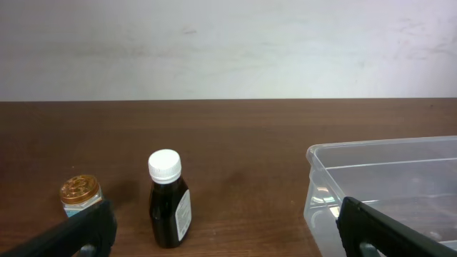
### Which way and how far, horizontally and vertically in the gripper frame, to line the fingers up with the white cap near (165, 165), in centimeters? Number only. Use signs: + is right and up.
[-5.8, -5.1]

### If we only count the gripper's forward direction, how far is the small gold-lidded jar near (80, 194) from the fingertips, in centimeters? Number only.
12.6

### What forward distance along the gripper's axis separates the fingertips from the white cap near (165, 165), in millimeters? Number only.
105

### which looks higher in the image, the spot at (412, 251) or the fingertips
The fingertips

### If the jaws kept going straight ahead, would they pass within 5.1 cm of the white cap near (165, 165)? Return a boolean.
False

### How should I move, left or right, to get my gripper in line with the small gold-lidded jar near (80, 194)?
left

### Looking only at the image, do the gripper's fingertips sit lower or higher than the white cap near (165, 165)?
Lower

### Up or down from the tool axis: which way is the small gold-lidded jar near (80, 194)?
down

